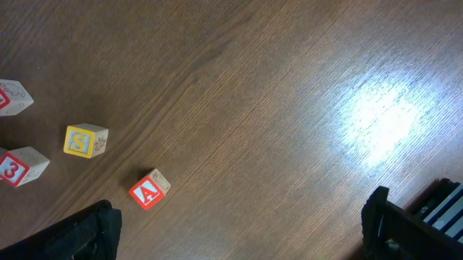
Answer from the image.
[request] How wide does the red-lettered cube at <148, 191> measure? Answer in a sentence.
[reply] It's about 3.9 cm across.
